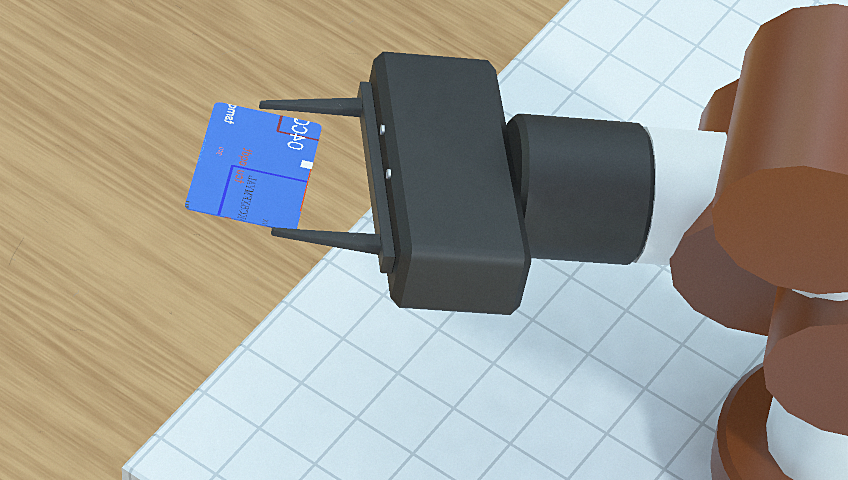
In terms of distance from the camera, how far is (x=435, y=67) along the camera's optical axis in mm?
1622

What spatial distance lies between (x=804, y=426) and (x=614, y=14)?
1.154 feet

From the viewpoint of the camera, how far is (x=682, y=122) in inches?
71.16

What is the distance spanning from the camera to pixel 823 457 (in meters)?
1.598

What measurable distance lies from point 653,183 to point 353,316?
217mm

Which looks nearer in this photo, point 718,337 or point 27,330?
point 718,337

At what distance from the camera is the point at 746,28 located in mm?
1852

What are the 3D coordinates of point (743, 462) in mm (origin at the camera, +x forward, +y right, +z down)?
(1630, 160, 111)

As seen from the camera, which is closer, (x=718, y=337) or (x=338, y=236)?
(x=338, y=236)

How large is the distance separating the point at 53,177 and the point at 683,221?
128.4 centimetres

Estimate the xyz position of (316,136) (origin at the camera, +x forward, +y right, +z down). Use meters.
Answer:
(1.593, -0.053, -0.051)

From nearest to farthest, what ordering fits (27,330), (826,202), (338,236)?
(826,202), (338,236), (27,330)

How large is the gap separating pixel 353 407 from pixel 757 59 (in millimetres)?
327

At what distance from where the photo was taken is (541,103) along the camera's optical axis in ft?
5.940

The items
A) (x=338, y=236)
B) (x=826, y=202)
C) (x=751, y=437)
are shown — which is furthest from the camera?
(x=751, y=437)

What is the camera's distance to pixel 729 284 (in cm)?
159.5

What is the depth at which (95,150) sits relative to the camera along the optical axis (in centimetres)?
280.1

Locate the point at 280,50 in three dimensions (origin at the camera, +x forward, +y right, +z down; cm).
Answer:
(288.0, -12.7, -16.8)

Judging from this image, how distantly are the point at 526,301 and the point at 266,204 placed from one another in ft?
0.747

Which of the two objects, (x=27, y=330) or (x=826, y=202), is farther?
(x=27, y=330)

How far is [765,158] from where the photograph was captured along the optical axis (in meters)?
1.418

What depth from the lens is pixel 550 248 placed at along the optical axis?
1576 mm

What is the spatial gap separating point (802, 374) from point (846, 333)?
41 mm
